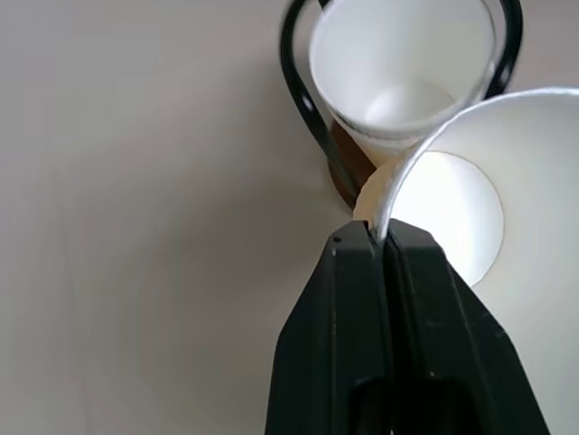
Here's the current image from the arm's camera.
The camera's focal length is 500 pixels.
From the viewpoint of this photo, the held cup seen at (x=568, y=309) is 5.2 inches away.
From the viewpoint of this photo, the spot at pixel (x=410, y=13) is 8.7 inches away.
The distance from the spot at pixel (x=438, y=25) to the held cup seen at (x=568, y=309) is 5.5 inches.
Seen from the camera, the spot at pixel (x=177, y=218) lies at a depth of 12.5 inches.
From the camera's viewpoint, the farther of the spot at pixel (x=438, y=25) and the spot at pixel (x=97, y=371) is the spot at pixel (x=97, y=371).
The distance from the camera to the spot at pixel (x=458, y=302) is 2.6 inches.
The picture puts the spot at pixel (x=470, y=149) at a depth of 6.0 inches.
